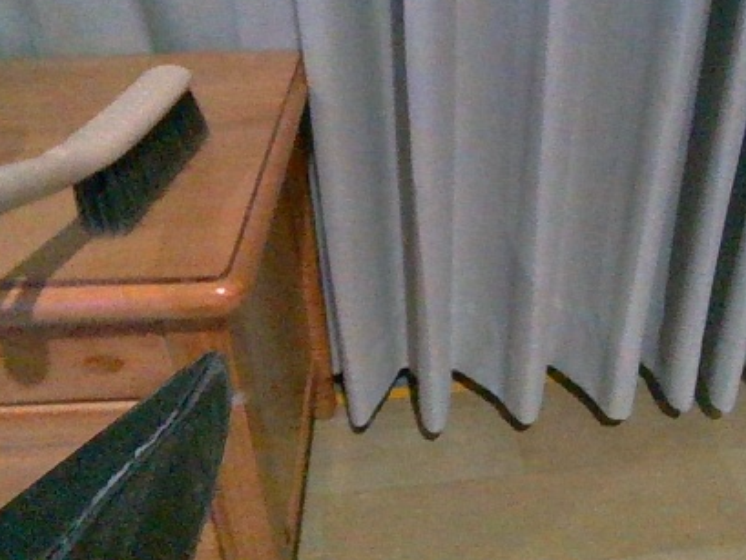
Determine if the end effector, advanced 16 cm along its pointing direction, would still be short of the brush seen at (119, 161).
Yep
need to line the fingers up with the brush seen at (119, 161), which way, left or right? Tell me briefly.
Should be left.
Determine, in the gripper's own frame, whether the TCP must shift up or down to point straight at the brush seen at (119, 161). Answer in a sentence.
The gripper should go down.
